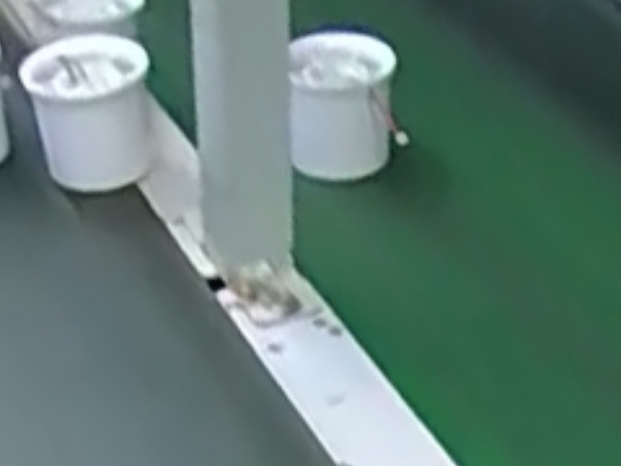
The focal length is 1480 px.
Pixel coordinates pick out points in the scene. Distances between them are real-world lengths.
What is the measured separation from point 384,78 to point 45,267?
189 millimetres

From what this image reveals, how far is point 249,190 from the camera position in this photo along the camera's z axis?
2.117 feet

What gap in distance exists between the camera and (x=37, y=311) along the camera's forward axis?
0.61 metres

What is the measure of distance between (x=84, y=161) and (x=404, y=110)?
0.16 m

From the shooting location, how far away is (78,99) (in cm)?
69.7

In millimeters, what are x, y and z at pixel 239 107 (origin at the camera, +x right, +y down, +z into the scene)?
(-29, -52, 621)

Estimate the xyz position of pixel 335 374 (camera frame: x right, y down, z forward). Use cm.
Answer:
(1.0, 5.5, 57.9)

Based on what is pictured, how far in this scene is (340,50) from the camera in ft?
2.34

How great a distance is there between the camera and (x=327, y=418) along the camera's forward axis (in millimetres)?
565

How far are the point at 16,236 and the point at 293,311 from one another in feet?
0.56

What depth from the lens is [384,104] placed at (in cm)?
72.5

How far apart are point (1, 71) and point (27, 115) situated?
0.078ft

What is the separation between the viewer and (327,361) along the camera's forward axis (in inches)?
23.11

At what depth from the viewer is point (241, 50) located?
0.60 meters

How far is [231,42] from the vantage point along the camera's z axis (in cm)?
60.2

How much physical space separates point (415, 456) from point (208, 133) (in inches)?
7.02

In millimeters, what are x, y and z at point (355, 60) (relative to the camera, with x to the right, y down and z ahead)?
(22, -83, 717)
